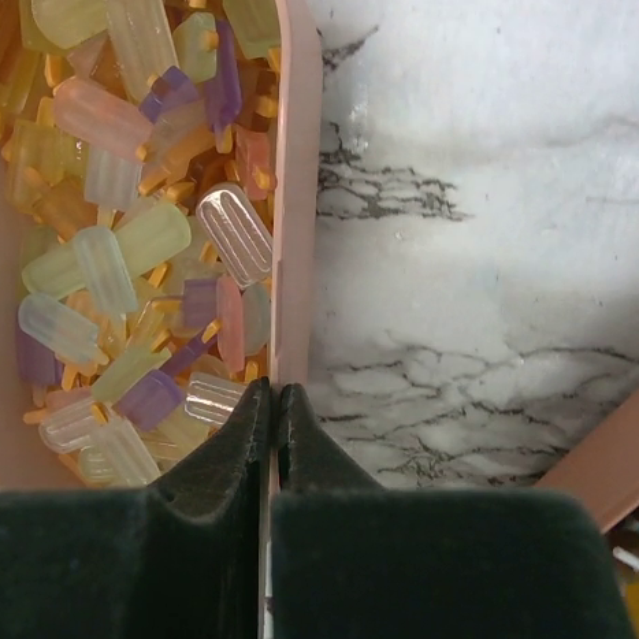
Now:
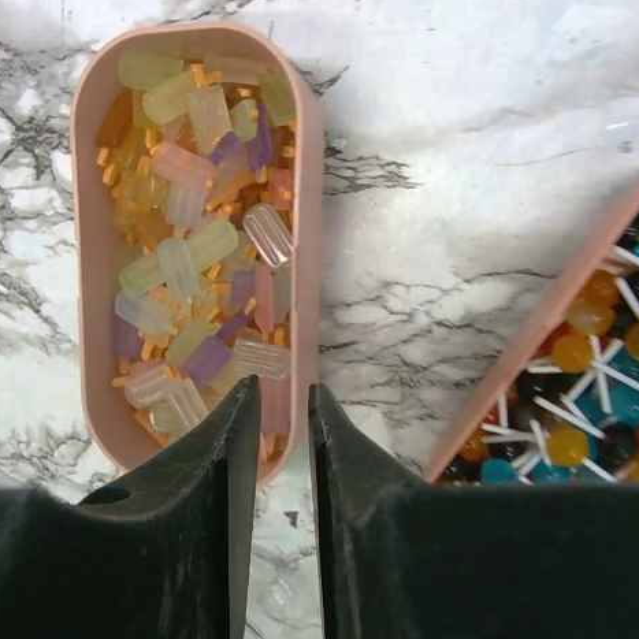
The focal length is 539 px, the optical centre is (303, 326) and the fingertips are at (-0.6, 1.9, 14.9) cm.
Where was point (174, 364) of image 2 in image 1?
[105, 402]
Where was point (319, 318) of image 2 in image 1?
[312, 375]
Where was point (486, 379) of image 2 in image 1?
[542, 480]
